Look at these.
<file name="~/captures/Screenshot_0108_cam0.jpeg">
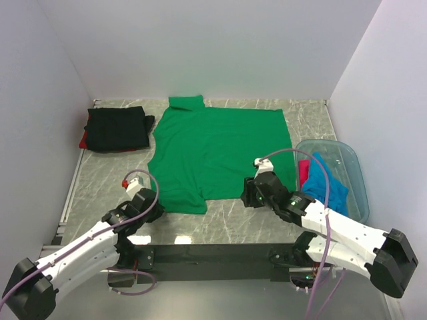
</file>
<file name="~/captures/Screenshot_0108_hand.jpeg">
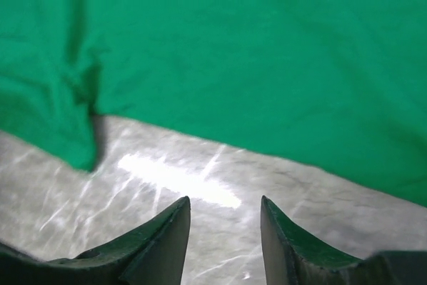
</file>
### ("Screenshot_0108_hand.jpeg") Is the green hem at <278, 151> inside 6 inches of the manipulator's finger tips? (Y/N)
Y

